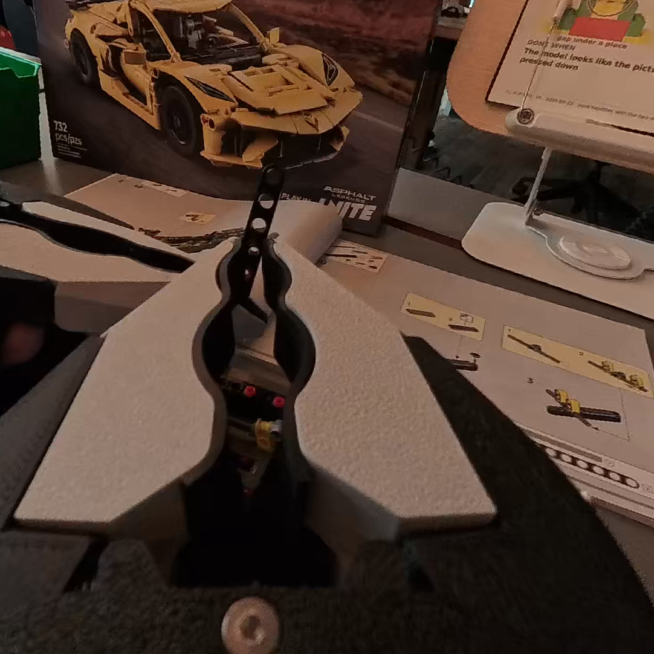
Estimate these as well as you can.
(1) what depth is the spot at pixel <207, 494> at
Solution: 73 millimeters
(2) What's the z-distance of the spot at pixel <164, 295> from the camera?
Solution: 103 millimeters
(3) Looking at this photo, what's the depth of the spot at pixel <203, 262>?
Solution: 115 millimeters
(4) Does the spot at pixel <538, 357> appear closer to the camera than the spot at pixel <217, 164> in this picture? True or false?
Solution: true
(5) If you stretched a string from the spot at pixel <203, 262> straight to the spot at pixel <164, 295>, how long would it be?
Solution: 16 millimeters
